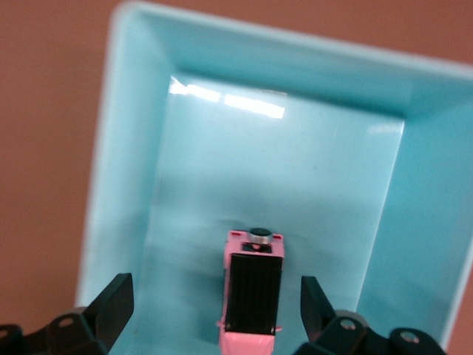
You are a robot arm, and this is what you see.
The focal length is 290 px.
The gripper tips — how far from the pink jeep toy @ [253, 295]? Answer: 3.2 inches
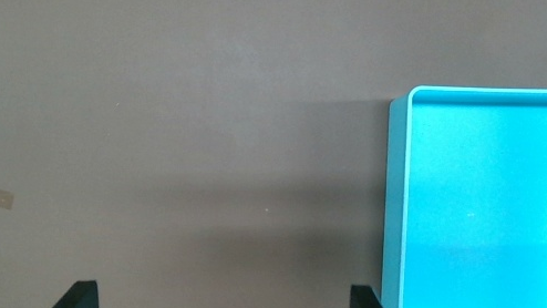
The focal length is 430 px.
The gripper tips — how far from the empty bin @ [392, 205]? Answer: 15.5 inches
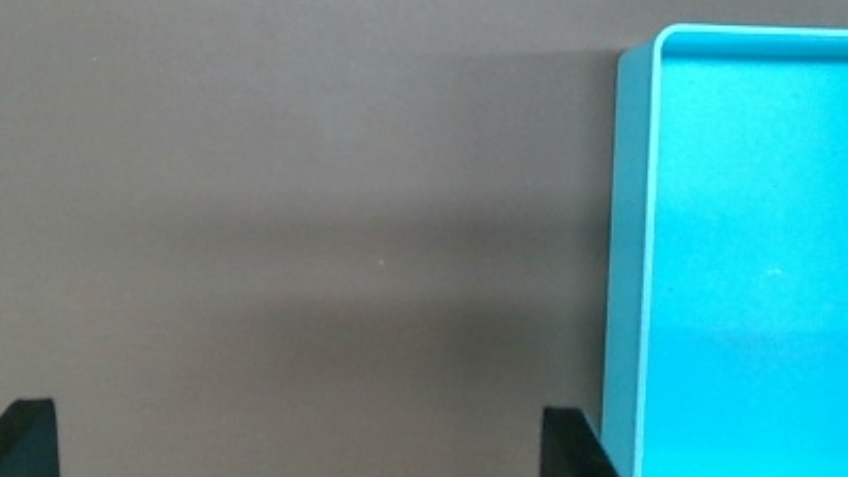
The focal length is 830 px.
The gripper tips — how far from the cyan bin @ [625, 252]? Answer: 15.3 inches
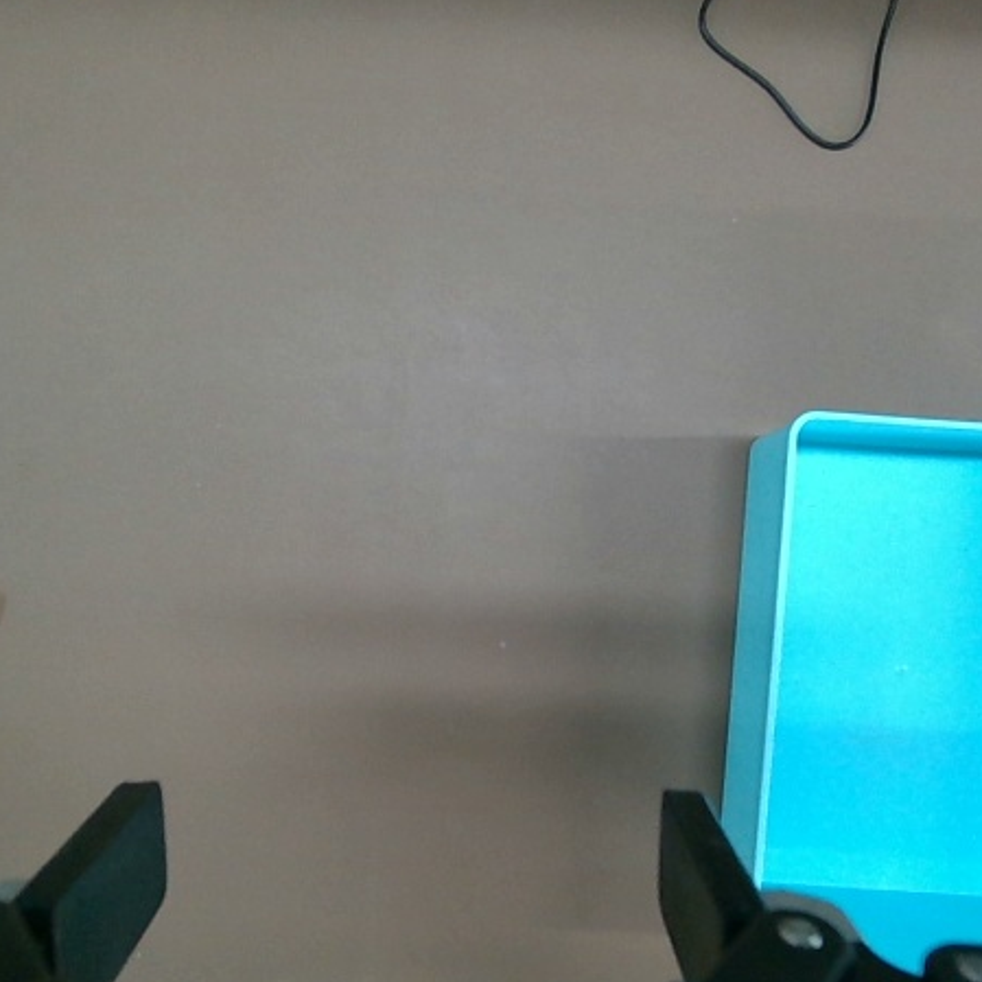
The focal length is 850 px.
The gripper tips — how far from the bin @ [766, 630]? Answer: 14.2 inches
